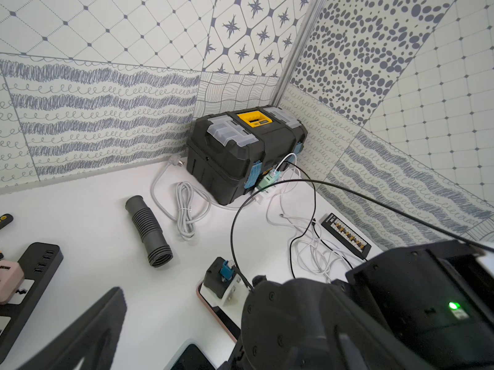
So is the phone at (193,357) left of the fingers, or right of them? left
Relative to the gripper, how far over to the left or right is the black power strip at (40,260) in metres? left by 0.313 meters
In the wrist-mounted camera's frame, is an up or a down shift needed to point at the phone at (193,357)? down
